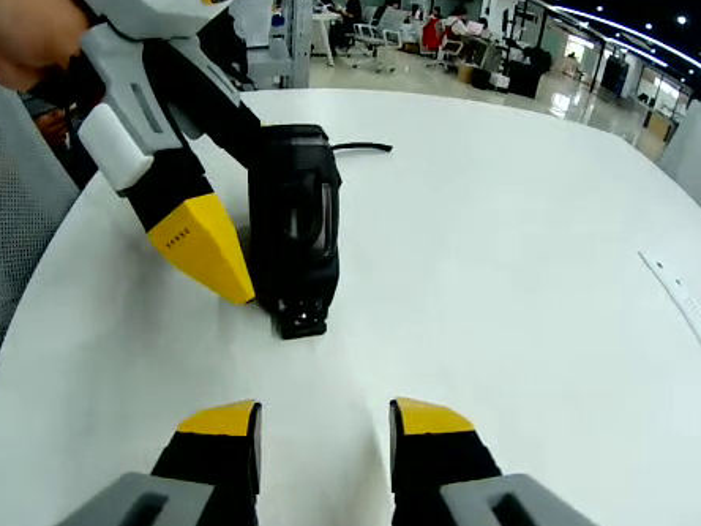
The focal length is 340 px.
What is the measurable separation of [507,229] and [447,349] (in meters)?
0.14

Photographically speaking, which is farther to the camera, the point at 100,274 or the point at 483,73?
the point at 483,73

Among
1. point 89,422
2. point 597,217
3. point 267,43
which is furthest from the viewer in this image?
point 267,43

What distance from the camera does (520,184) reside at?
334mm

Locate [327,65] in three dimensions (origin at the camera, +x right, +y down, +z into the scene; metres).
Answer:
(-0.272, -2.622, 3.888)

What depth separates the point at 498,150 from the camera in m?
0.40

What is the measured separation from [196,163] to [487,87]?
16.207ft

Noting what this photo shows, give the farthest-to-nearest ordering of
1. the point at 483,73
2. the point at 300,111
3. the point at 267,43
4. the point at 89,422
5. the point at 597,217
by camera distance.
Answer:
the point at 483,73 → the point at 267,43 → the point at 300,111 → the point at 597,217 → the point at 89,422

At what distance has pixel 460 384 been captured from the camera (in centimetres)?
16.3

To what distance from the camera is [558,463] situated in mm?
128

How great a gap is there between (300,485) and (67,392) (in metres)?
0.13

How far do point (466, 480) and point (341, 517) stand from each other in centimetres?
7.6

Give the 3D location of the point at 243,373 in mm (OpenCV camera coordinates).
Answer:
(-52, 56, 155)

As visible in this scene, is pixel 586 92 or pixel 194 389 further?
pixel 586 92

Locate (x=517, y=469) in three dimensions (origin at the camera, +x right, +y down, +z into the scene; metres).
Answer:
(0.084, 0.103, 0.128)

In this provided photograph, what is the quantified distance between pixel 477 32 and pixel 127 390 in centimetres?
567.0

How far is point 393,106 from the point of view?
0.47 meters

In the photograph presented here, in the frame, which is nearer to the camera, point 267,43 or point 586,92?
point 267,43

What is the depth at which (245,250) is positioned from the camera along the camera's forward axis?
0.22 meters

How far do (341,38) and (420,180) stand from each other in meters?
4.72

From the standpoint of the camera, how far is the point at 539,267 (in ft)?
0.77

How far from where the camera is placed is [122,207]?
0.24 m

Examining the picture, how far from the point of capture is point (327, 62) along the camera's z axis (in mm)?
3894
